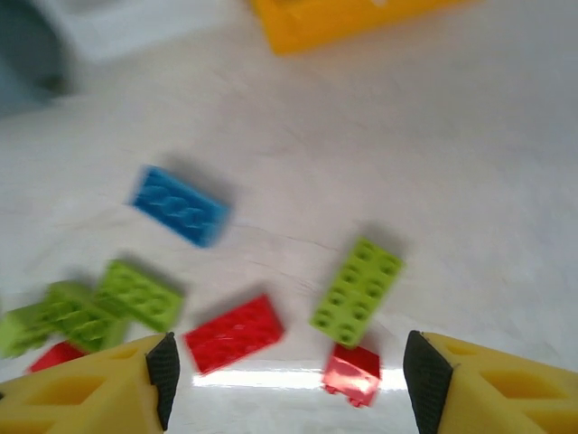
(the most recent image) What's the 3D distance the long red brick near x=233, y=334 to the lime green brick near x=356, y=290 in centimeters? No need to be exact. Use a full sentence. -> Measured point to point, the long red brick near x=233, y=334 and the lime green brick near x=356, y=290 are 9 cm apart.
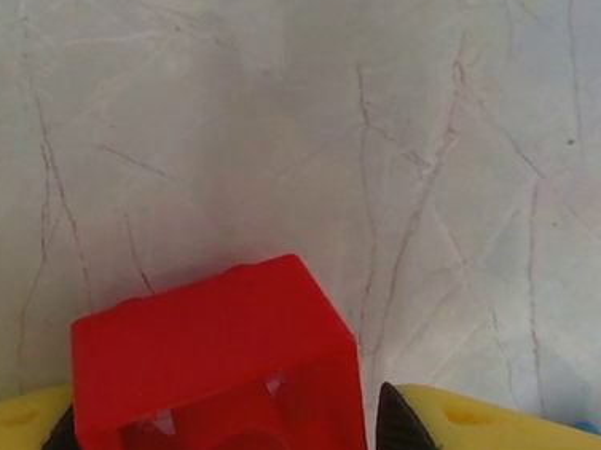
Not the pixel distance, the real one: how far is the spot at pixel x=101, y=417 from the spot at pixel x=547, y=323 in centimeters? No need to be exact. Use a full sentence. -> The spot at pixel x=101, y=417 and the spot at pixel x=547, y=323 sit about 8 cm from each other.
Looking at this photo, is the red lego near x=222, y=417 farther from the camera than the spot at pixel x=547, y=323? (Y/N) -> N
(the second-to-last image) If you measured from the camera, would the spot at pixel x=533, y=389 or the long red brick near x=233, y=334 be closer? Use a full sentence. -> Depth-wise, of the spot at pixel x=533, y=389 and the long red brick near x=233, y=334, the nearer is the spot at pixel x=533, y=389.
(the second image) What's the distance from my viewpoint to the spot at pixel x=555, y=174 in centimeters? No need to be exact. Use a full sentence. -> The depth of the spot at pixel x=555, y=174 is 10 cm.
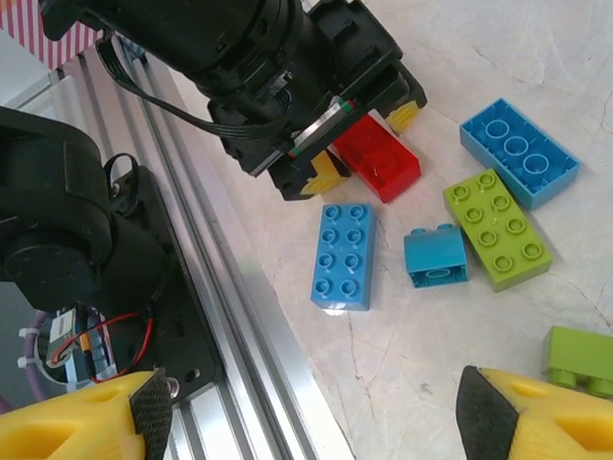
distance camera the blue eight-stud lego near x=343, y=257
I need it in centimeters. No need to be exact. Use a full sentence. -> The blue eight-stud lego near x=343, y=257 lies at roughly 27 cm from the camera.
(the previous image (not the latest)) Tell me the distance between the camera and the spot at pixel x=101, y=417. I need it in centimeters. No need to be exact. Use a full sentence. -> Seen from the camera, the spot at pixel x=101, y=417 lies at a depth of 7 cm.
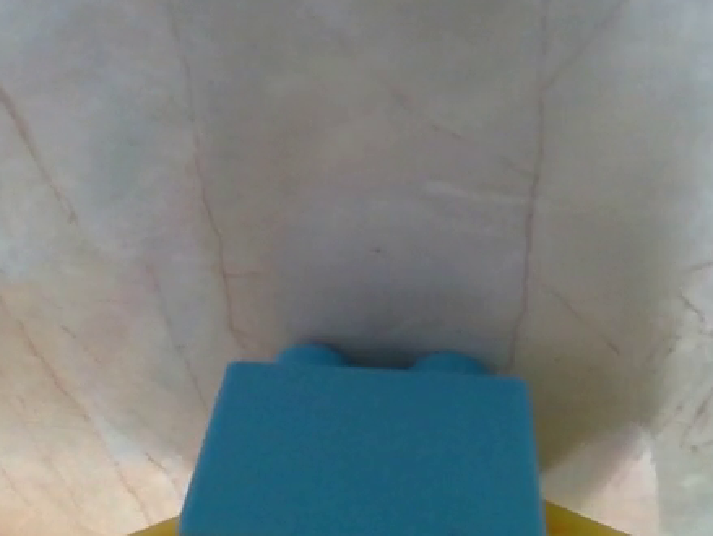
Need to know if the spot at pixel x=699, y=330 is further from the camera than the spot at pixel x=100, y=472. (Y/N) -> N
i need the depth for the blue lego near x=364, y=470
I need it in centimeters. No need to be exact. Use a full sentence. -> The depth of the blue lego near x=364, y=470 is 6 cm.
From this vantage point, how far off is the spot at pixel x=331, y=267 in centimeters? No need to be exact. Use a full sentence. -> The camera is separated from the spot at pixel x=331, y=267 by 7 cm.
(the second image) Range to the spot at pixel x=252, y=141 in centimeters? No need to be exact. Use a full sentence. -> The estimated depth of the spot at pixel x=252, y=141 from the camera is 8 cm.
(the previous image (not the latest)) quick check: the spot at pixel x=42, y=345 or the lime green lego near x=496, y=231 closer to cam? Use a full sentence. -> For the spot at pixel x=42, y=345 versus the lime green lego near x=496, y=231, closer to the camera is the lime green lego near x=496, y=231.
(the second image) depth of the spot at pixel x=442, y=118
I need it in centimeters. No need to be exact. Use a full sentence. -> Seen from the camera, the spot at pixel x=442, y=118 lies at a depth of 9 cm.
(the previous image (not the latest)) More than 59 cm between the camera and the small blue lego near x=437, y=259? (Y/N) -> N
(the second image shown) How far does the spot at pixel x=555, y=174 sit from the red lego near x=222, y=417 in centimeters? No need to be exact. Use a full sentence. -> The distance of the red lego near x=222, y=417 from the spot at pixel x=555, y=174 is about 7 cm.
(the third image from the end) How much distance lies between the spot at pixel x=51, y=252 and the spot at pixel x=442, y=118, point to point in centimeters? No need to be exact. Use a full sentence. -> The spot at pixel x=51, y=252 and the spot at pixel x=442, y=118 sit about 6 cm from each other.
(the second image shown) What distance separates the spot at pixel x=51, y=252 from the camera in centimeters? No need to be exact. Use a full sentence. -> In camera coordinates, the spot at pixel x=51, y=252 has a depth of 8 cm.
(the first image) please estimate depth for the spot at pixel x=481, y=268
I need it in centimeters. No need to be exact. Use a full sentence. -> The distance between the lens and the spot at pixel x=481, y=268 is 21 cm.
